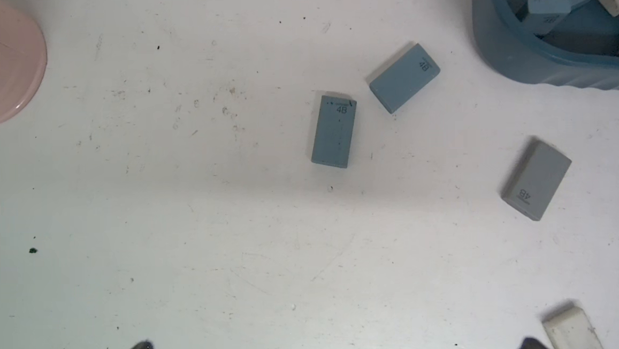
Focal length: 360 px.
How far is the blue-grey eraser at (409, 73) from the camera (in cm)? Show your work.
Physical span ~ 4.5 cm
Edges: (379, 100), (429, 56)
Span in the image = sqrt((429 - 379)**2 + (100 - 56)**2) = 67 px
Distance from the camera = focal length * physical span / span in the image = 360 * 4.5 / 67 = 24.2 cm
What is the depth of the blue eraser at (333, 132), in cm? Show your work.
Physical span ~ 4.5 cm
Edges: (328, 165), (340, 97)
Span in the image = sqrt((340 - 328)**2 + (165 - 97)**2) = 69 px
Distance from the camera = focal length * physical span / span in the image = 360 * 4.5 / 69 = 23.5 cm
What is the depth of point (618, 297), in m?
0.232
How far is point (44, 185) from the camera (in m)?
0.254
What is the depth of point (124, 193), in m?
0.252
